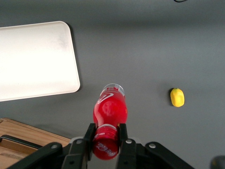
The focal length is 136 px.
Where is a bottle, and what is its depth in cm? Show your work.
Position in the image: (109, 107)
Edges: (93, 121), (125, 122)
Size in the image = sqrt((125 - 93)^2 + (122 - 121)^2) = 32 px
Physical size ≈ 4.2 cm
Depth = focal length * physical size / size in the image = 136 * 4.2 / 32 = 17.9 cm
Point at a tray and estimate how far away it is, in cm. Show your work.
Position in the image: (35, 63)
Edges: (31, 24), (40, 96)
Size in the image = sqrt((40 - 31)^2 + (96 - 24)^2) = 73 px
Physical size ≈ 27.0 cm
Depth = focal length * physical size / size in the image = 136 * 27.0 / 73 = 50.3 cm
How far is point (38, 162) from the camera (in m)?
0.089
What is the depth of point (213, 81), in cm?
57.6
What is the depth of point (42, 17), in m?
0.474
